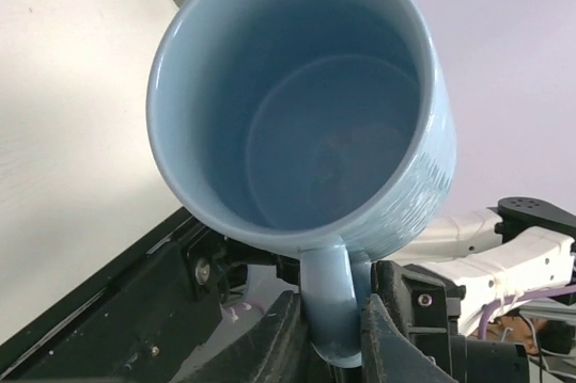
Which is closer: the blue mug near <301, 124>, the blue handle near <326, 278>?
the blue handle
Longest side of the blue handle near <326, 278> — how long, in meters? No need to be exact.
approx. 0.04 meters
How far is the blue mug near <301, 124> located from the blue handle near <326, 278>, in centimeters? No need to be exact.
approx. 7 centimeters
